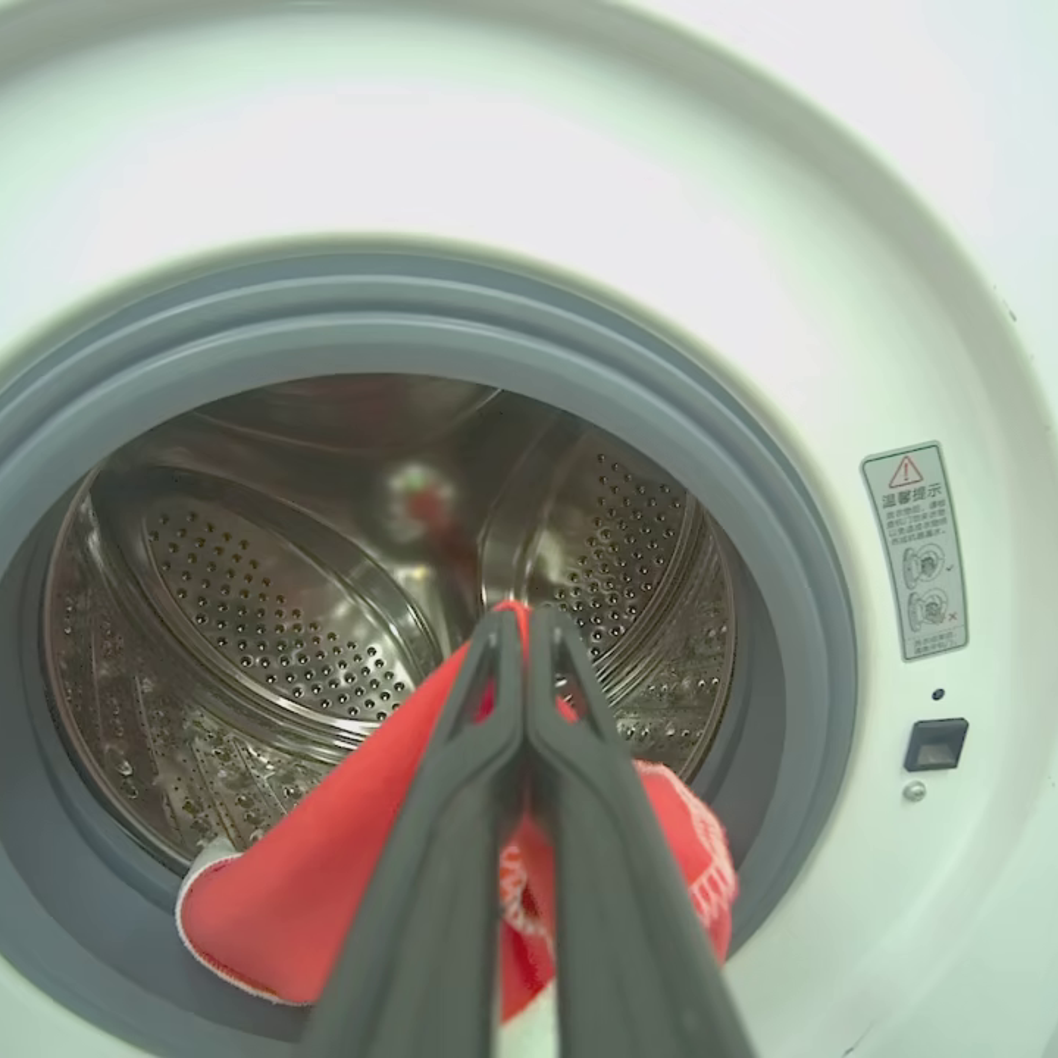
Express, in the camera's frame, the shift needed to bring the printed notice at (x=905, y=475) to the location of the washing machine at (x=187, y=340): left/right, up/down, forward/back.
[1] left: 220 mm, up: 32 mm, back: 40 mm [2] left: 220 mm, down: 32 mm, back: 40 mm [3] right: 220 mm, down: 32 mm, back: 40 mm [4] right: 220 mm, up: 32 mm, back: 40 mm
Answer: [1]
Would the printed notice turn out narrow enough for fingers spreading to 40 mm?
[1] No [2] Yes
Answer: [2]
